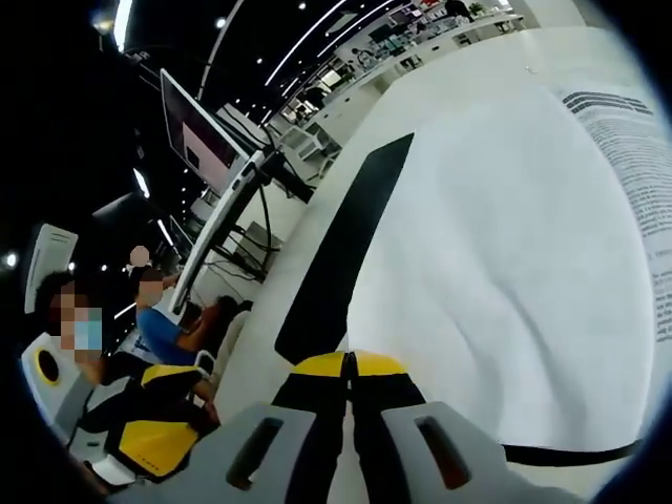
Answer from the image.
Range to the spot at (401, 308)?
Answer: The spot at (401, 308) sits about 13.4 centimeters away.
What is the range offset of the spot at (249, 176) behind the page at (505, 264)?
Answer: Estimated 17.8 centimeters.
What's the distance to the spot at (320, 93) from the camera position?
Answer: The camera is 348.2 centimeters from the spot at (320, 93).
